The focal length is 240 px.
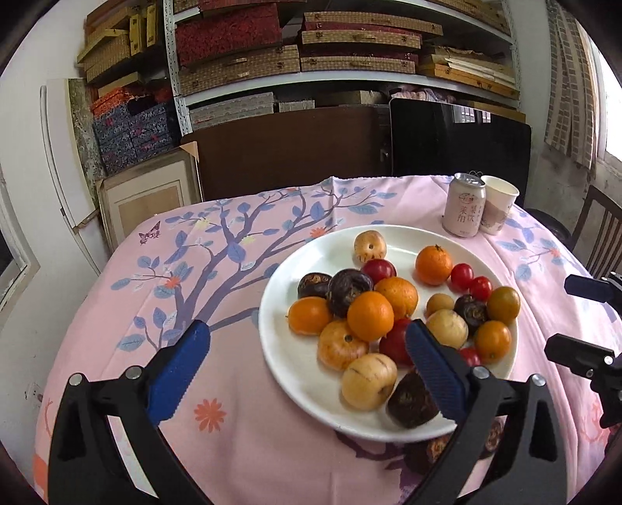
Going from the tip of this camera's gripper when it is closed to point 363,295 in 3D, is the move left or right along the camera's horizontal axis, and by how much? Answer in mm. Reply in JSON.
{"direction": "right", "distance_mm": 41}

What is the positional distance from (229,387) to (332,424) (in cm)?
10.2

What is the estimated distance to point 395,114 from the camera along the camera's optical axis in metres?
0.820

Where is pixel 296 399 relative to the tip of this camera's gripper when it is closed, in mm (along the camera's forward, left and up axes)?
(11, 8, -63)

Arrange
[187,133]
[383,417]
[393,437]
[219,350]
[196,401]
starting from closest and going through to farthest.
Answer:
[393,437], [383,417], [196,401], [219,350], [187,133]

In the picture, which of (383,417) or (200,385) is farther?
(200,385)

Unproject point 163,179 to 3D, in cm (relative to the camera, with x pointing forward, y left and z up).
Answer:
(91.4, 66.0, 35.0)

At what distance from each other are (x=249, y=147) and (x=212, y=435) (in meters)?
1.022

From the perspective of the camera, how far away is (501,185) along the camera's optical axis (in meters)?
0.295

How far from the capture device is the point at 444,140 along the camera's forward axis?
33.92 inches

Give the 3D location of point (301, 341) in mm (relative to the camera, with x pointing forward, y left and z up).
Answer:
(207, 6, -78)

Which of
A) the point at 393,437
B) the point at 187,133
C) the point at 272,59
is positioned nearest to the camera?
the point at 393,437

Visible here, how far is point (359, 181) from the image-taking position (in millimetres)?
502

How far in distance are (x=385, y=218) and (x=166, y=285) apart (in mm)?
352

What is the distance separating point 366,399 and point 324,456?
0.190 ft

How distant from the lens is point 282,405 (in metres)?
0.166

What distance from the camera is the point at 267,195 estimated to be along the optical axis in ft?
1.585

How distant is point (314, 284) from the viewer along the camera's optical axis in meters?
0.236

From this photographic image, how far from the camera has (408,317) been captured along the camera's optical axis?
190 millimetres

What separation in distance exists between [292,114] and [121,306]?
938 mm

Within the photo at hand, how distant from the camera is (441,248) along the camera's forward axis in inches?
9.28

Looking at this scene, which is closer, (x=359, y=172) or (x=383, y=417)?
(x=383, y=417)

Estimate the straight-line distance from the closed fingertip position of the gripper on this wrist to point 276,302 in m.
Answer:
0.099

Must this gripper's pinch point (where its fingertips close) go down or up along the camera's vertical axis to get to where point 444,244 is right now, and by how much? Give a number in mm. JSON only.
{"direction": "up", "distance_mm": 50}

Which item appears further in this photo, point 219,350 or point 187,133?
point 187,133

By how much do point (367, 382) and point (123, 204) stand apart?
50.92 inches

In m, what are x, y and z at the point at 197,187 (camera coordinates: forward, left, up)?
(0.936, 0.481, 0.301)
